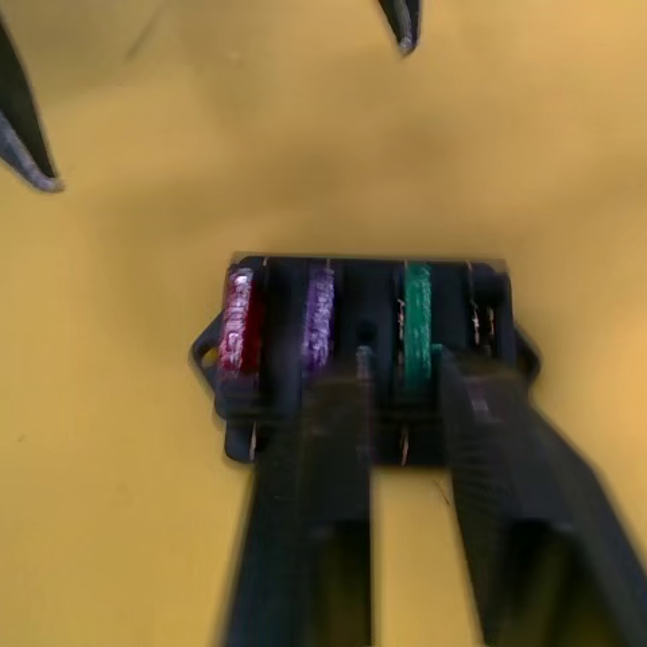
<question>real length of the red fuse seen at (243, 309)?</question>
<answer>0.9 in.</answer>
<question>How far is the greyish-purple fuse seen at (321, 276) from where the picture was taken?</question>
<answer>4.5 in.</answer>
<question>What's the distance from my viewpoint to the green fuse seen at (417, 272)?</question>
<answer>4.5 in.</answer>
